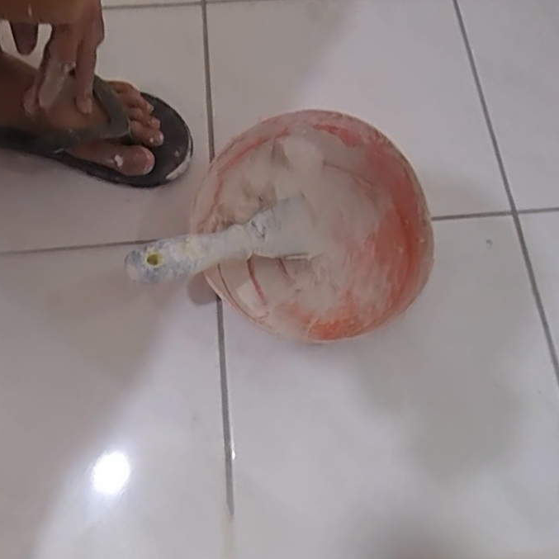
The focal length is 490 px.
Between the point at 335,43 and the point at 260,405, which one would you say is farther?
the point at 335,43

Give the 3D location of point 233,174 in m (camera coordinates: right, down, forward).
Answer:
(-0.044, -0.099, 0.459)

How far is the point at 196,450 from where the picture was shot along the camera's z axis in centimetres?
42.1

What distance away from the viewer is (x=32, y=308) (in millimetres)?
458

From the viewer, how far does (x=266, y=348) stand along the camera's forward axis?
439mm

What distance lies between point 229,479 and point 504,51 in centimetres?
57.5

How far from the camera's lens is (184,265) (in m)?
0.369

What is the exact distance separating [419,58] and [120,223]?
38.0cm

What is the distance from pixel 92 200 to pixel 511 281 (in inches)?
16.31

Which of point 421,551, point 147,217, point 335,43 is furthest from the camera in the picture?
point 335,43

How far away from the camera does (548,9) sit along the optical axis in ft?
1.832

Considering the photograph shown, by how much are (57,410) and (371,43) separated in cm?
50.9

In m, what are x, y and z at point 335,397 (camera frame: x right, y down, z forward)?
(0.050, 0.104, 0.432)

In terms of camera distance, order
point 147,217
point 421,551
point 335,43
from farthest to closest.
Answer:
point 335,43
point 147,217
point 421,551

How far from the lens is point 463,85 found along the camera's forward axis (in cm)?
53.5

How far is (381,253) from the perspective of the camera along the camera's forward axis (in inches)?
18.37

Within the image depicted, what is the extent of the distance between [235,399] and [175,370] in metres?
0.060

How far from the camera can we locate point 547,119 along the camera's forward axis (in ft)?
1.958

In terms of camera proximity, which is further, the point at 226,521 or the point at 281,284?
the point at 281,284

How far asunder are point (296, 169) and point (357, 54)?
0.583 feet

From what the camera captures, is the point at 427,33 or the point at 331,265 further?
the point at 427,33

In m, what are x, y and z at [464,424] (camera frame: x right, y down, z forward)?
(0.162, 0.127, 0.431)

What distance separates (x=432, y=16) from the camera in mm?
569
